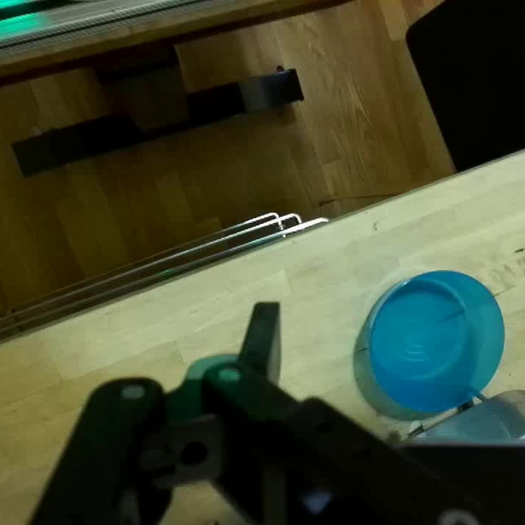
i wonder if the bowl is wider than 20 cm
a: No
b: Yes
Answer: a
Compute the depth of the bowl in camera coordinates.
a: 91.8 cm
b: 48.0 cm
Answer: b
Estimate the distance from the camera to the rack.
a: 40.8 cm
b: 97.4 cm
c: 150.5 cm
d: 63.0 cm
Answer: a
